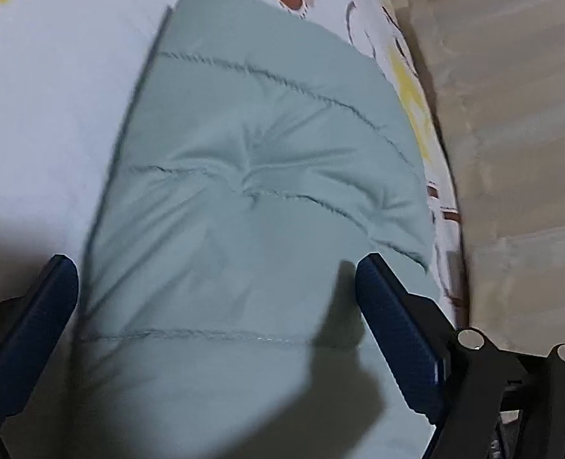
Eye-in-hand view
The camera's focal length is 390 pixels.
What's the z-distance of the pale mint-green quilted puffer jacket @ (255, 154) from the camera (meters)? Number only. 0.136
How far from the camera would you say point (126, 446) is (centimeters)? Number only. 8.6
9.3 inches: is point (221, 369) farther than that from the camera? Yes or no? no
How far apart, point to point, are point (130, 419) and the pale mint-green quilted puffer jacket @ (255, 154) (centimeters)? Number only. 9.6
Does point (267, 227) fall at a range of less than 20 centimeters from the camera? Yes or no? yes
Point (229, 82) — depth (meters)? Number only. 0.135
